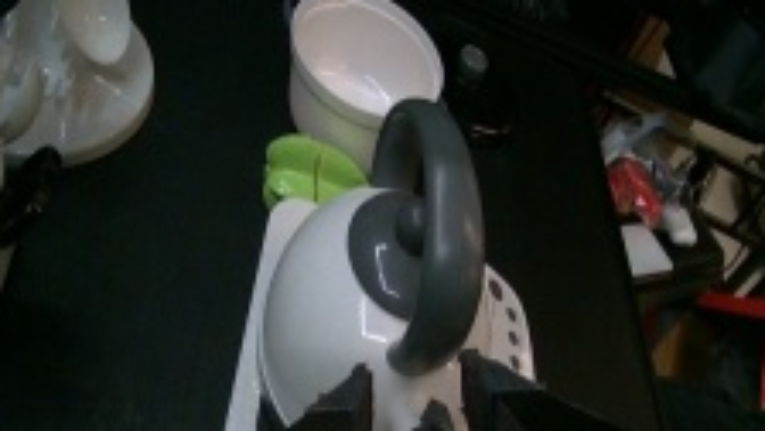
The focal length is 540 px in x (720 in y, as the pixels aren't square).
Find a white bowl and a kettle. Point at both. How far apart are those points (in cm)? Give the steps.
White bowl: at (367, 46), depth ≈ 46.3 cm
Kettle: at (356, 319), depth ≈ 23.0 cm
Gap across the image ≈ 17.1 cm
Depth gap = 46.3 - 23.0 = 23.3 cm
Total distance = √(gap across the image² + depth gap²) = √(17.1² + 23.3²) = 28.9 cm
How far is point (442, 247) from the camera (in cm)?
19.8
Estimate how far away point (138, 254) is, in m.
0.330
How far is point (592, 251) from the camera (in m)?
0.481
